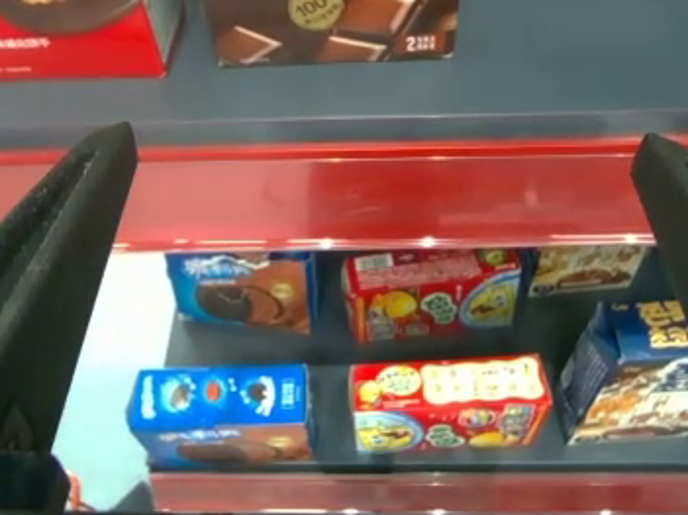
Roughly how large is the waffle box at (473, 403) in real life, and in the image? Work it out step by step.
Actual size ≈ 13.7 cm
Edges: (354, 410), (549, 399)
Size in pixels = √((549 − 354)² + (410 − 399)²) = 195 px
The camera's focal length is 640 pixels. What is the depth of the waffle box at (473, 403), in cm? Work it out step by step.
Distance = focal length × actual size ÷ size in pixels = 640 × 13.7 ÷ 195 = 45.0 cm
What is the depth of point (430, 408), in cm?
44.7
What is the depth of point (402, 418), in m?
0.455
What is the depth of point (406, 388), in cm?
45.4
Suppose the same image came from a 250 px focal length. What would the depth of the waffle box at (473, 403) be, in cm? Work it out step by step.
Distance = focal length × actual size ÷ size in pixels = 250 × 13.7 ÷ 195 = 17.6 cm
